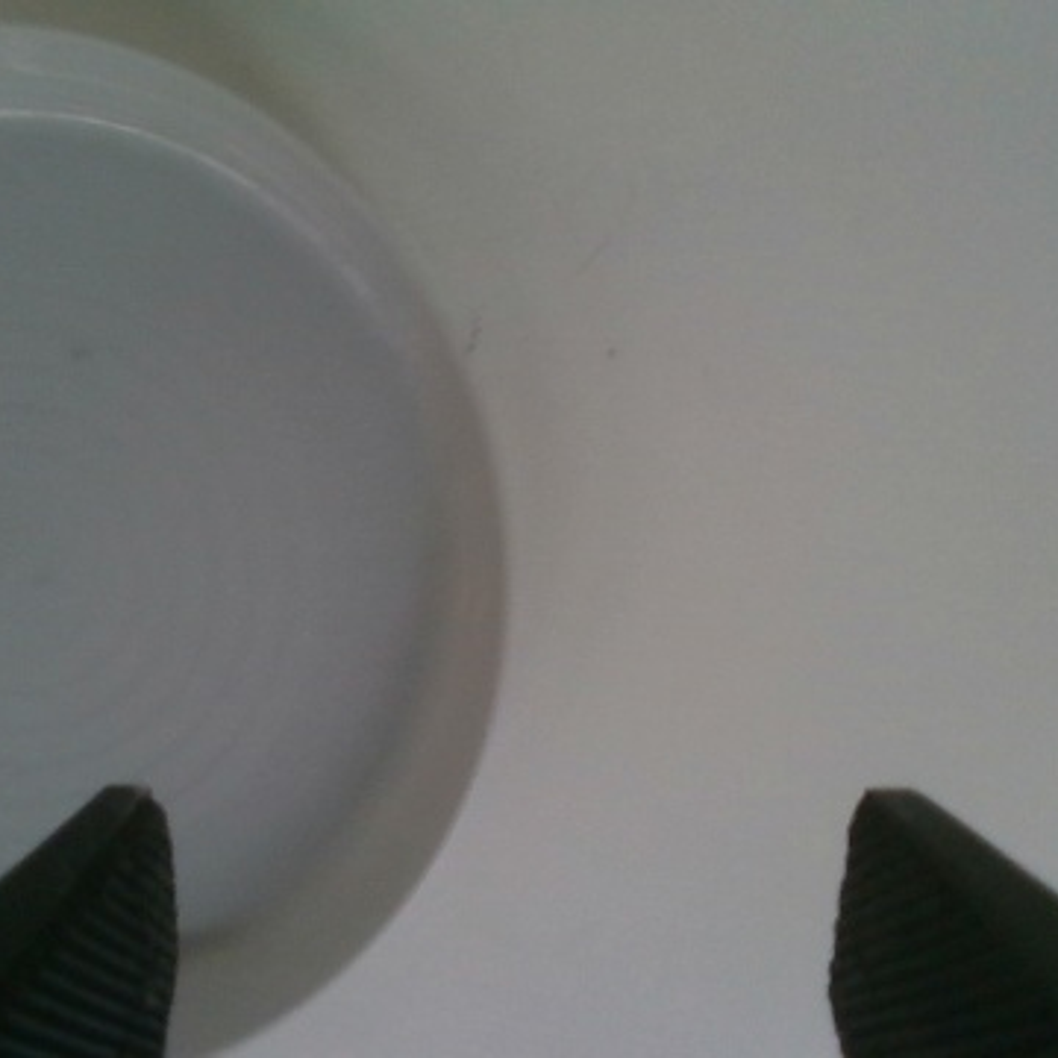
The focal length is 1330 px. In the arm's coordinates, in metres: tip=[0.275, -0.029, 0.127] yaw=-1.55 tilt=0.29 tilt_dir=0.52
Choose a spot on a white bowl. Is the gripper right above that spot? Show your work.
White bowl: at (1, 527)
Spot straight below the gripper: (572, 630)
Error right in the image ~ -0.105 m
Error up in the image ~ 0.019 m
Image right, in the arm's axes = (cos(yaw), sin(yaw)) = (cos(-1.55), sin(-1.55)) = (0.021, -1.000)
Image up, in the arm's axes = (-sin(yaw), cos(yaw)) = (1.000, 0.021)
Move = error right * image right + error up * image up = -0.105 * (0.021, -1.000) + 0.019 * (1.000, 0.021) = (0.017, 0.105) m
New position = tip + move = (0.275, -0.029) + (0.017, 0.105) = (0.292, 0.076) m
Length of the move = sqrt(0.017**2 + 0.105**2) = 0.106 m
Lined up (within 0.02 m)? 0.106 >= 0.02, so no
